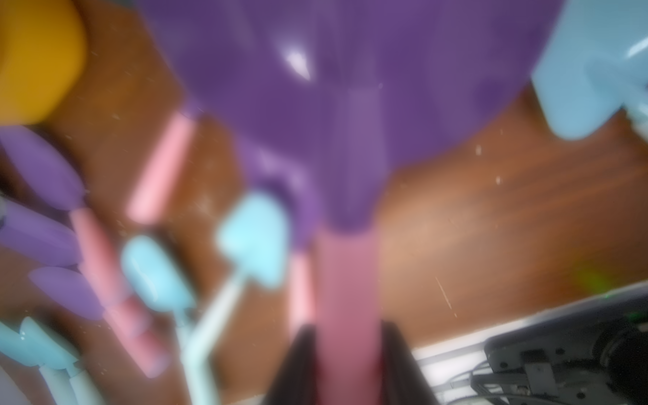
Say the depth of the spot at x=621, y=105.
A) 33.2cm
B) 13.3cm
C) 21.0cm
B)
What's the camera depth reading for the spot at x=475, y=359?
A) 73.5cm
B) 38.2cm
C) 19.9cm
C)
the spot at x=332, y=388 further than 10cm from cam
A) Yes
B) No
B)
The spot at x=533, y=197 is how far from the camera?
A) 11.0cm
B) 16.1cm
B)
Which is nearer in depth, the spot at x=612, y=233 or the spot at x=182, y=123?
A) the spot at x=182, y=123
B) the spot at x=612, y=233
B)
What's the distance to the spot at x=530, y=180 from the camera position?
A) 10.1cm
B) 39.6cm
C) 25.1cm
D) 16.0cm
D)
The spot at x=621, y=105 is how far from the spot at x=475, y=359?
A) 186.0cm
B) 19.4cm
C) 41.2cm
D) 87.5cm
B)
